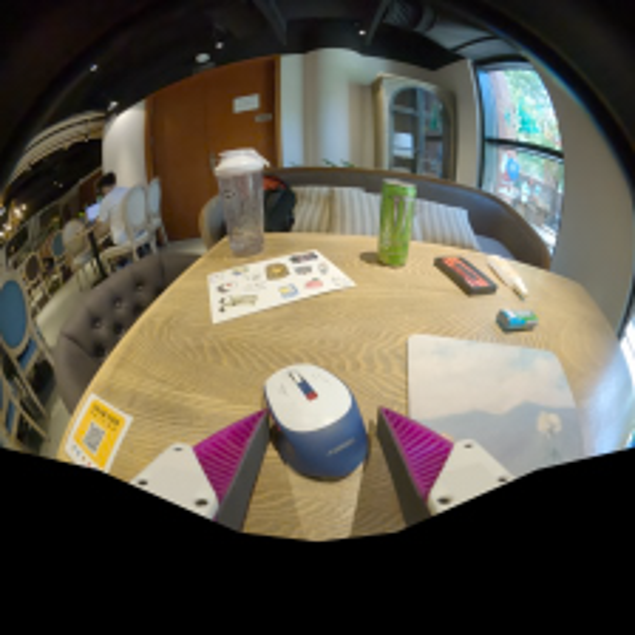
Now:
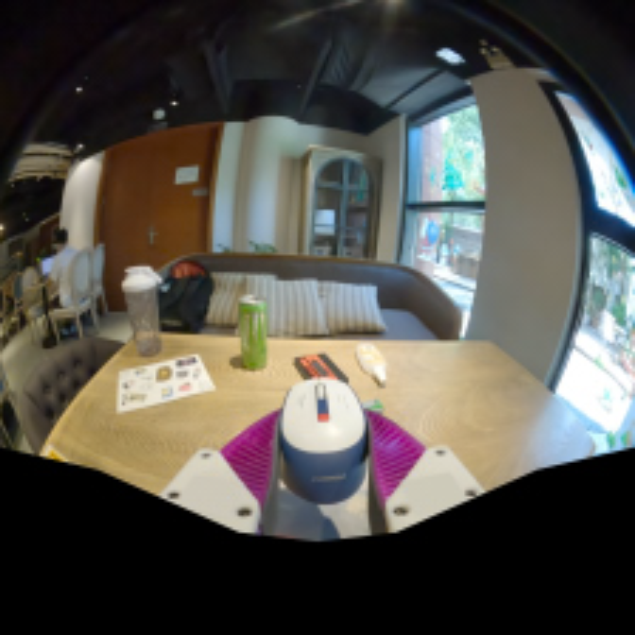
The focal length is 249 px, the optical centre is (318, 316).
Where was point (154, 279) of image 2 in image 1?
[260, 161]
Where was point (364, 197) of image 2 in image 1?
[437, 126]
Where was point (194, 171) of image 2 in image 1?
[254, 99]
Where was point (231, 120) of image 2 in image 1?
[287, 53]
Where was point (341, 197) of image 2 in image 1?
[418, 122]
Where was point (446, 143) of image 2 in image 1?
[516, 91]
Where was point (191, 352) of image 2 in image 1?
[306, 248]
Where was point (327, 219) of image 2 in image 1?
[405, 142]
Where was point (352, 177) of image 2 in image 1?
[428, 105]
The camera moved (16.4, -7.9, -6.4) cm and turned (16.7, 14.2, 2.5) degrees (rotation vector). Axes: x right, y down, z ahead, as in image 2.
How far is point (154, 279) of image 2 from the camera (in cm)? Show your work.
Match in image 1: (260, 161)
Lens distortion: too large to triangulate
Depth by eye ~ 48.7 cm
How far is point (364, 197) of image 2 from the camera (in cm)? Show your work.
Match in image 1: (437, 126)
Lens distortion: too large to triangulate
Depth by eye ~ 280.0 cm
